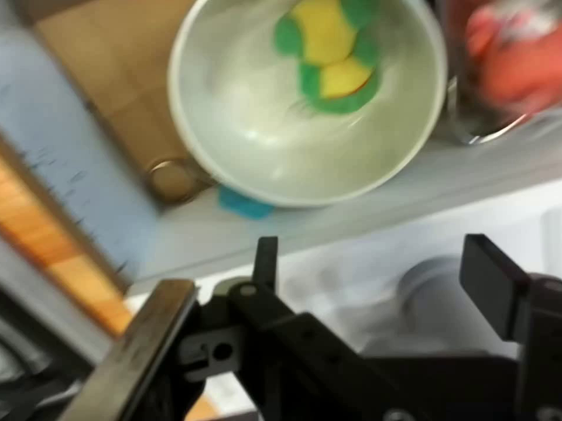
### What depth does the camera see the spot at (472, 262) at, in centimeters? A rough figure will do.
14 cm

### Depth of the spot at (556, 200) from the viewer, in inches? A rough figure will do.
7 in

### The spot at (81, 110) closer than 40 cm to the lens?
yes

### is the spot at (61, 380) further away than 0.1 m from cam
yes

